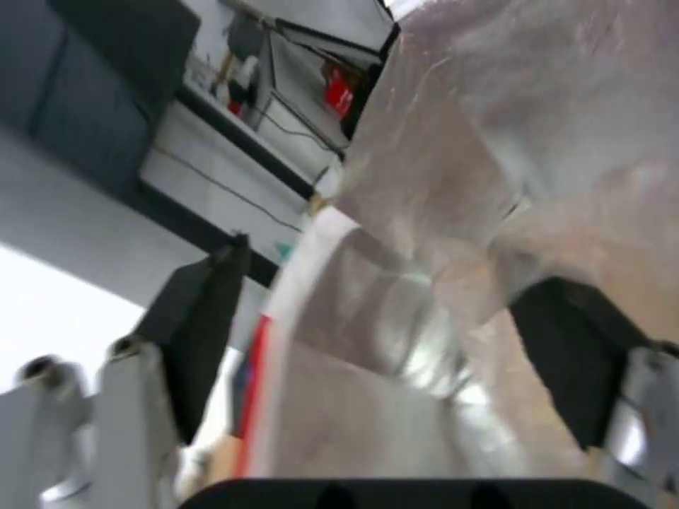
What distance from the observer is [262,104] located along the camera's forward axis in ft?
5.744

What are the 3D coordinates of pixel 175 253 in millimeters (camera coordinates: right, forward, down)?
(-400, 837, 2)

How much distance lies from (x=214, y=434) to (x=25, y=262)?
537 mm

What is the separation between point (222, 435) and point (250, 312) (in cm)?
26.8

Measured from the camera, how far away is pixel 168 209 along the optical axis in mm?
742

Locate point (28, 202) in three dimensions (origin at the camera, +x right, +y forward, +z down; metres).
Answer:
(-0.585, 0.645, -0.070)

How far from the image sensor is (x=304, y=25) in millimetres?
2511

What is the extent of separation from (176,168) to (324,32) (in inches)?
75.42

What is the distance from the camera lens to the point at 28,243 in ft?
2.004

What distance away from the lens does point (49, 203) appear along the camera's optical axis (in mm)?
673

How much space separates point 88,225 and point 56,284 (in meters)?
0.113

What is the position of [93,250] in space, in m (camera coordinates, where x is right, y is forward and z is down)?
(-0.497, 0.690, -0.003)

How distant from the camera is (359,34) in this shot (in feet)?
8.628

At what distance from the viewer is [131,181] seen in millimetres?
702

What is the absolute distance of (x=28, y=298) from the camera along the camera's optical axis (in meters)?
0.636

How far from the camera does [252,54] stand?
202.2 centimetres
